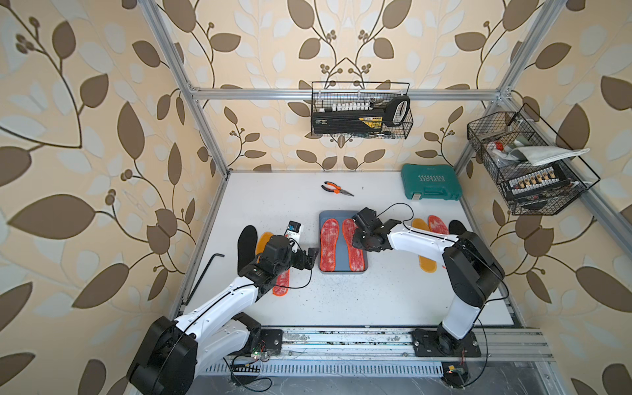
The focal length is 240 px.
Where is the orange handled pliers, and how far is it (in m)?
(337, 190), 1.140 m
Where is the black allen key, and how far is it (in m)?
(214, 254), 0.946 m
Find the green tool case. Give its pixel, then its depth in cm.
(420, 181), 112.9 cm
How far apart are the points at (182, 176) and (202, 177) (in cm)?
16.1
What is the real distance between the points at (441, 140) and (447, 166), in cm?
17.5
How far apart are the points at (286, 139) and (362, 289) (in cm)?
71.8
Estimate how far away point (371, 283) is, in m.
0.882
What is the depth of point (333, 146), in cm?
114.5
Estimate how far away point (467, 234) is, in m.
0.516
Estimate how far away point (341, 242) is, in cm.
97.0
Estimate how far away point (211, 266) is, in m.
0.925
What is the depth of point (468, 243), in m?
0.505
